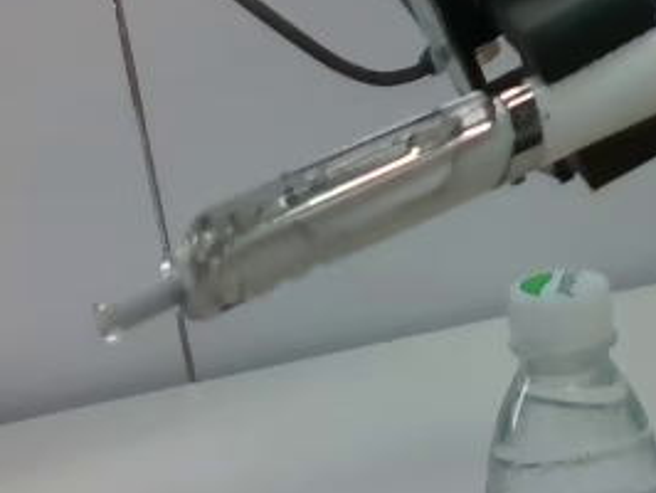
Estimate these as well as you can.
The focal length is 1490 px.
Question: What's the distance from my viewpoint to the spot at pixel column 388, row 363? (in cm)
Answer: 89 centimeters.

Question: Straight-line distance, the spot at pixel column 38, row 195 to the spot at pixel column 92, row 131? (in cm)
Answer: 5 centimeters.

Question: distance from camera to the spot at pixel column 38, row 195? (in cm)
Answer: 87 centimeters.

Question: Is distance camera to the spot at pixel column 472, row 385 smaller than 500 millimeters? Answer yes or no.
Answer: No.

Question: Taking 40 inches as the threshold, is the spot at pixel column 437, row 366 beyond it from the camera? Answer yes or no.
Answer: No.

